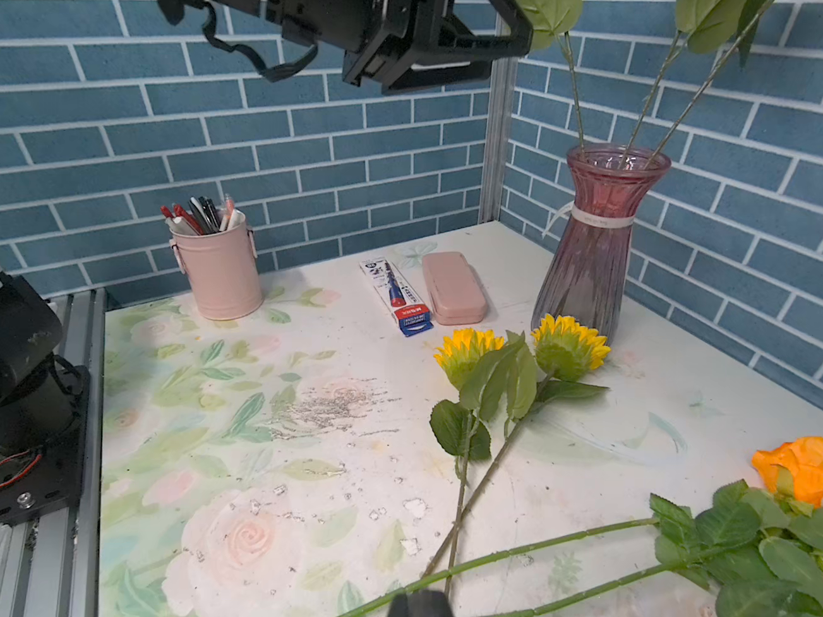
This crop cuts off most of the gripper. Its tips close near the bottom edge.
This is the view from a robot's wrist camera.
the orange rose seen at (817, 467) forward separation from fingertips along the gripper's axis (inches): 8.9
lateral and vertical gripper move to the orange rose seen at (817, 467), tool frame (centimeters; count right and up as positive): (34.0, -14.1)
